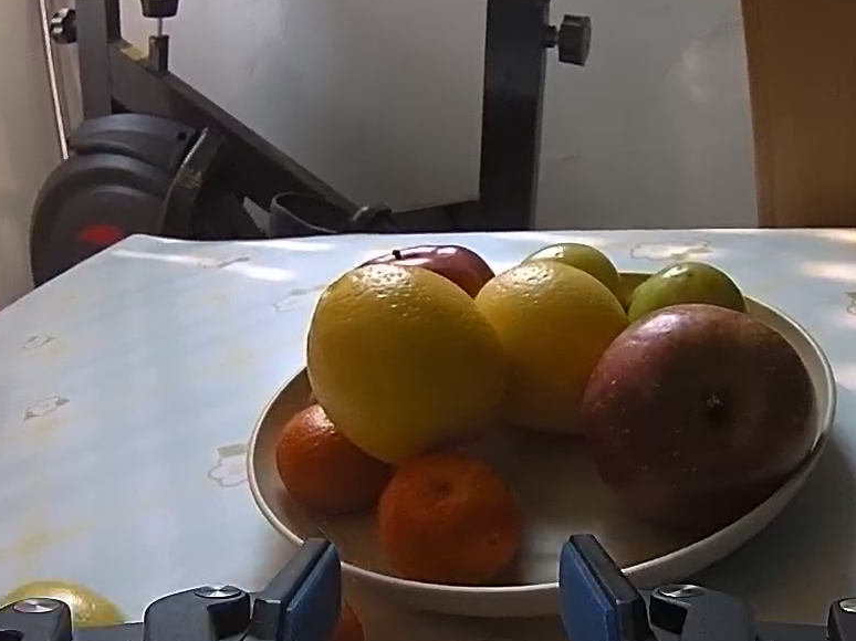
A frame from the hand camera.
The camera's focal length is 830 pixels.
If the lens is focused on the exercise bike at 156,158, should I tell the photographer to turn the focus nearer or farther to sharpen the fruit at 403,353? Nearer
Applying a synthetic depth-of-field filter focused right near the lens, which would lose less detail, the exercise bike at 156,158 or the fruit at 403,353? The fruit
If the fruit at 403,353 is handed over to where the exercise bike at 156,158 sits, which way does it travel in the image, right or left? Left
A crop window is centered on the exercise bike at 156,158. To re-center it on the fruit at 403,353, which way should it slide, left or right? Right
If the picture were flipped upside down, would the fruit at 403,353 be above the exercise bike at 156,158? Yes
